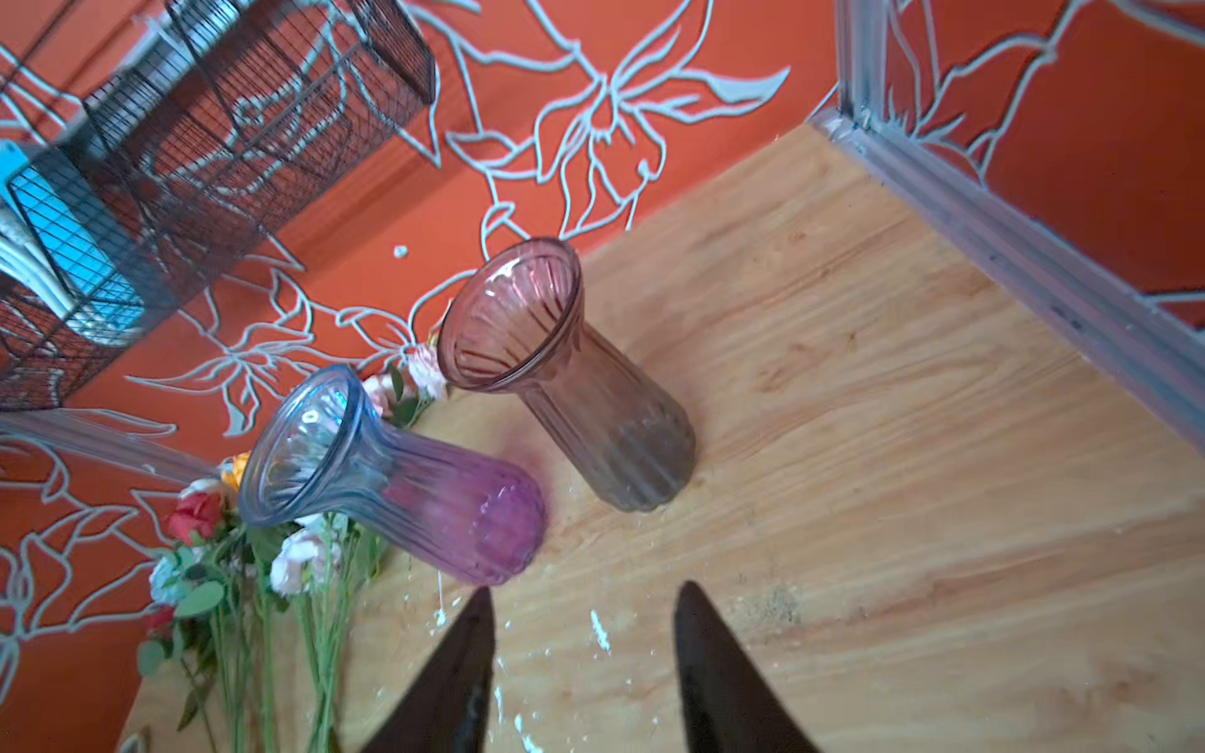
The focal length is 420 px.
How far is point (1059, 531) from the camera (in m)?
0.242
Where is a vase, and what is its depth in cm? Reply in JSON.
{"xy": [529, 309], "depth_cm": 28.0}
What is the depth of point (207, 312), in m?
0.601
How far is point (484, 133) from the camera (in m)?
0.501
